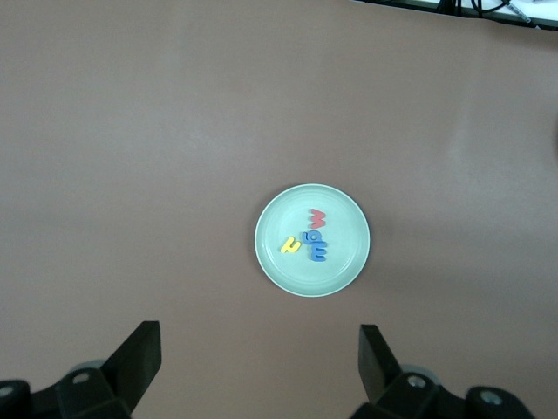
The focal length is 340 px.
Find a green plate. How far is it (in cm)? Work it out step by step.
Position in the image: (309, 270)
Edge pixels: (255, 240), (370, 240)
Apparent size = 370 − 255 = 115 px
Physical size ≈ 20.1 cm
Depth = focal length × physical size / apparent size = 340 × 20.1 / 115 = 59.4 cm
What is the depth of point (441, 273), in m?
0.615
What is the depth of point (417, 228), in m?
0.608
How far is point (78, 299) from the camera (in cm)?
63.5
